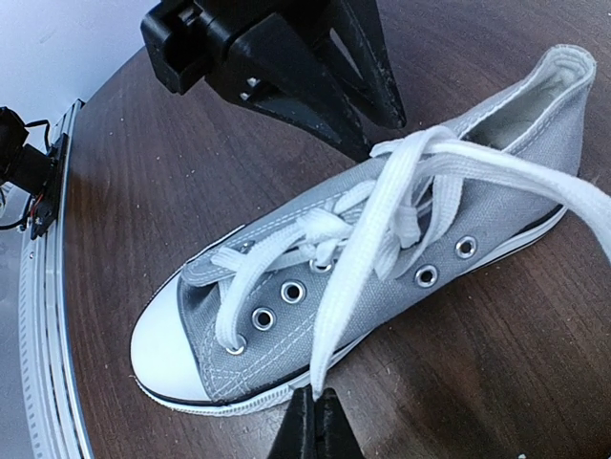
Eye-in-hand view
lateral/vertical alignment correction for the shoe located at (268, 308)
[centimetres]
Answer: Left by 1.8 cm; up by 0.9 cm
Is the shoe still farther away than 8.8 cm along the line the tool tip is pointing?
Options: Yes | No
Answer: No
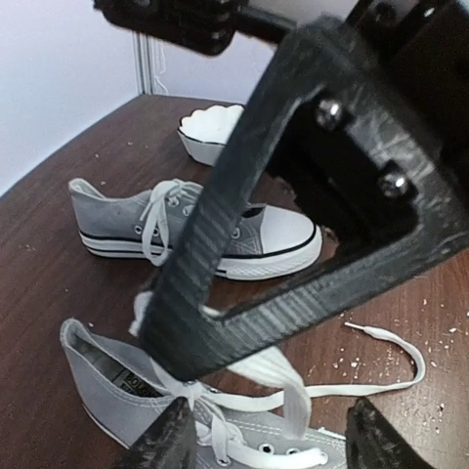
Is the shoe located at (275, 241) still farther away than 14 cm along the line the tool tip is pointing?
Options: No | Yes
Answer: Yes
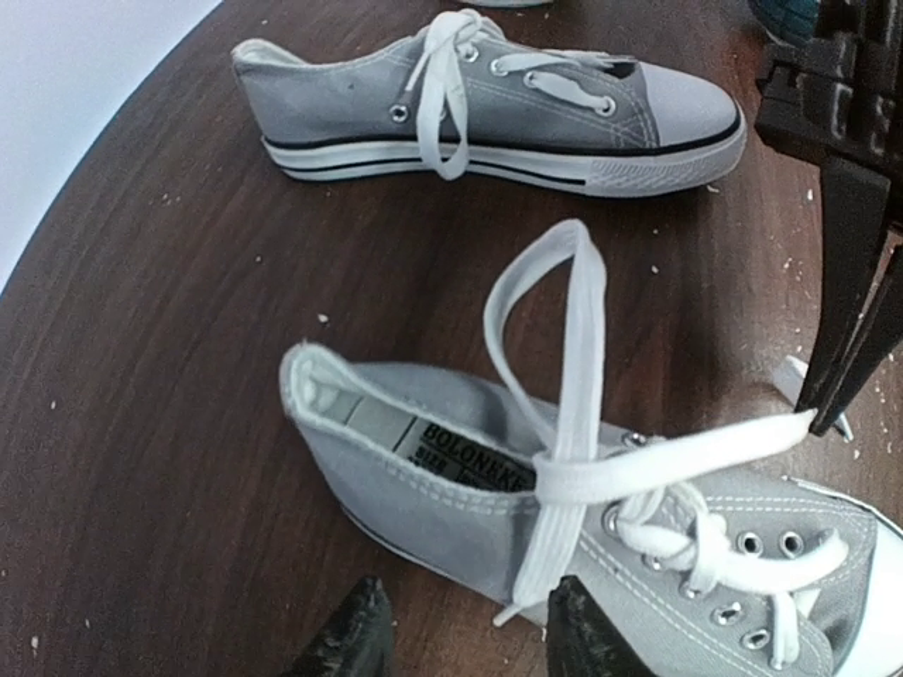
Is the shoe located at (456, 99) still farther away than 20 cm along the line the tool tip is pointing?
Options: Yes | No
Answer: No
